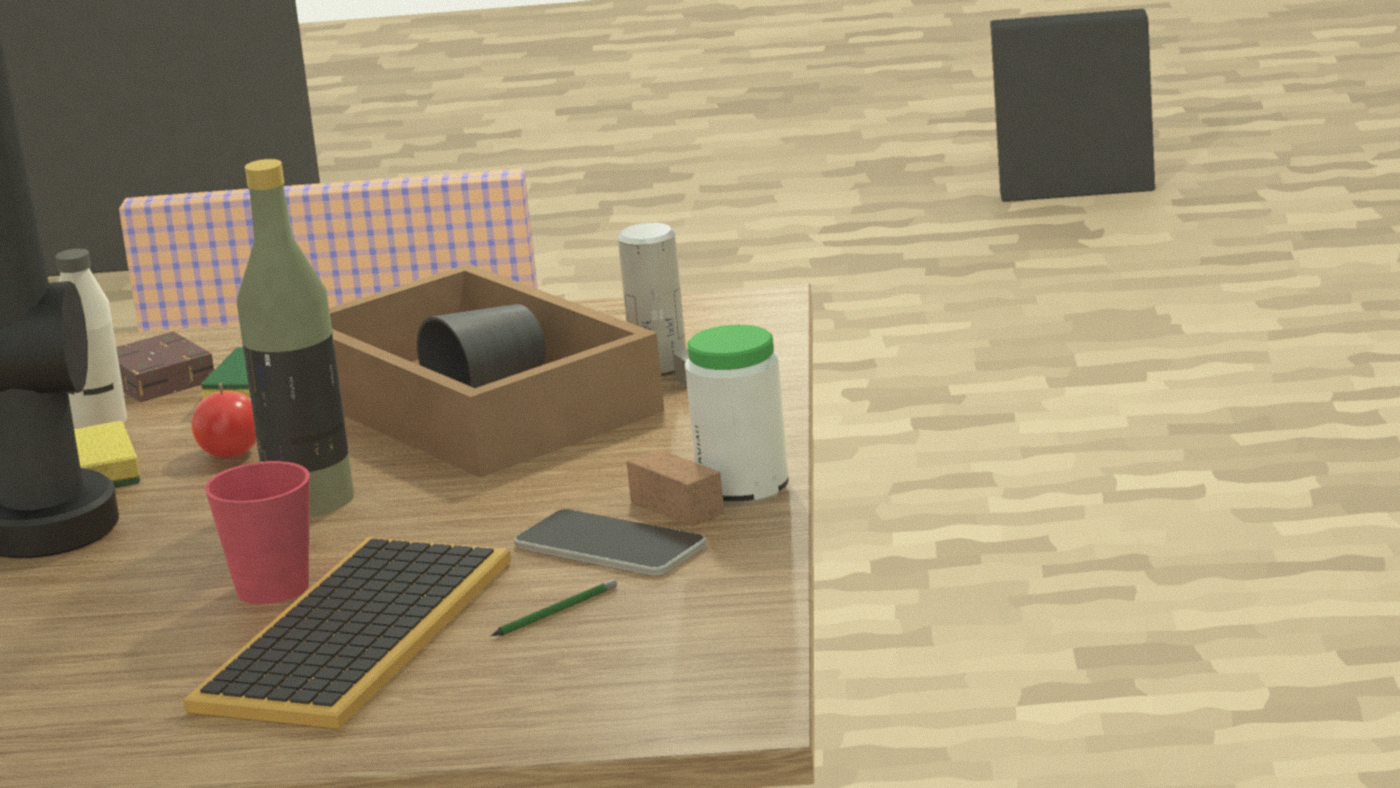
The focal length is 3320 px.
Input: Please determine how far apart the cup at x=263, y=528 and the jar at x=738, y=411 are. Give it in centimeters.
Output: Around 40 cm
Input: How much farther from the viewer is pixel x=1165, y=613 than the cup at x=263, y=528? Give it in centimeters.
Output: Around 160 cm
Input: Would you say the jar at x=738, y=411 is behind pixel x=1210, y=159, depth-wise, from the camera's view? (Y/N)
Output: N
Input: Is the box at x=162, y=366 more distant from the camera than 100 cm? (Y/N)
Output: Y
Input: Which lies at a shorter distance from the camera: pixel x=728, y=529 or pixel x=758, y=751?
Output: Pixel x=758, y=751
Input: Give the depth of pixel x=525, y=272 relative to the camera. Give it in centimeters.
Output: Around 475 cm
